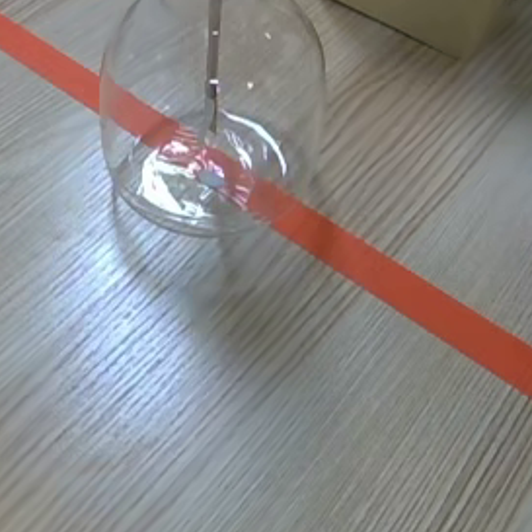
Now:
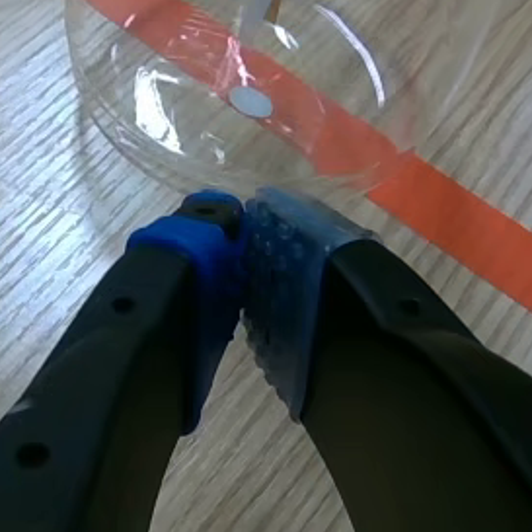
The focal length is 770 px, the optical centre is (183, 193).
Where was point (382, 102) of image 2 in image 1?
[288, 175]
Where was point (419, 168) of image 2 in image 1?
[308, 212]
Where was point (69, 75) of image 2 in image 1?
[106, 169]
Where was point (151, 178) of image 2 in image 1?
[151, 223]
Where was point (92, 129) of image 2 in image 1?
[119, 198]
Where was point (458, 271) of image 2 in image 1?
[323, 268]
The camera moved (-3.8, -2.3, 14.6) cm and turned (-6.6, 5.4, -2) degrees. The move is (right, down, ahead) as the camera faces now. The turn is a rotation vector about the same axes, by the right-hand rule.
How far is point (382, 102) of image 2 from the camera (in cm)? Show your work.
Match in image 1: (288, 175)
Lens distortion: small
Corrected for the turn = (288, 175) rotated by (6.6, -5.4, 2) degrees = (217, 89)
Shift in x = 217 - 382 = -165 px
Pixels from centre = 217 - 183 = 34 px
Depth = (focal length · move right - pixels from centre · move ahead) / shift = (770 · (-3.8) - 34 · 14.6) / (-165) = (-2926 - 496.4) / (-165) = -3422.4 / (-165) = 20.7 cm
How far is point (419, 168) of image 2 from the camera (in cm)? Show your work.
Match in image 1: (308, 212)
Lens distortion: small
Corrected for the turn = (308, 212) rotated by (6.6, -5.4, 2) degrees = (235, 126)
Shift in x = 235 - 419 = -184 px
Pixels from centre = 235 - 183 = 52 px
Depth = (focal length · move right - pixels from centre · move ahead) / shift = (770 · (-3.8) - 52 · 14.6) / (-184) = (-2926 - 759.2) / (-184) = -3685.2 / (-184) = 20.0 cm
